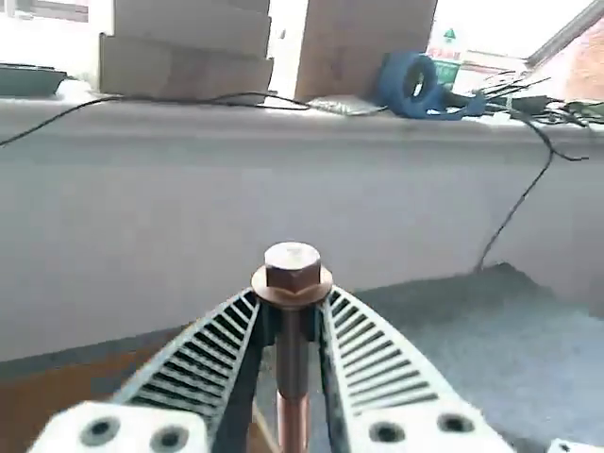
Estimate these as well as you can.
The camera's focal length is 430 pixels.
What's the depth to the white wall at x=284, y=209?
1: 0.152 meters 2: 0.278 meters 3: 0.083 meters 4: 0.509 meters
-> 4
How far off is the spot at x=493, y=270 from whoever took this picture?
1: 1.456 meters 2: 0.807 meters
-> 2
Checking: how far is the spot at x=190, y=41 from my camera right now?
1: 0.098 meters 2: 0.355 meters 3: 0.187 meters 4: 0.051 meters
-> 2
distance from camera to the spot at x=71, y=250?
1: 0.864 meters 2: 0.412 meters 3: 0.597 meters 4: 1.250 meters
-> 2
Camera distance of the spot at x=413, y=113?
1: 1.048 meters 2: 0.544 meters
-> 2
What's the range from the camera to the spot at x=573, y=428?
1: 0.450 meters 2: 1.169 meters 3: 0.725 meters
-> 1
